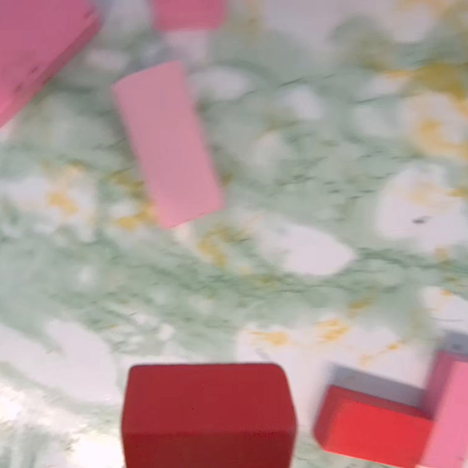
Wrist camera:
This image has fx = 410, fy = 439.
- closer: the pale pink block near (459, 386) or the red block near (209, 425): the red block
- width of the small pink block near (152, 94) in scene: 29 mm
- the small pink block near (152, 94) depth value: 166 mm
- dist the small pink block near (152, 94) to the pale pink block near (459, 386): 219 mm
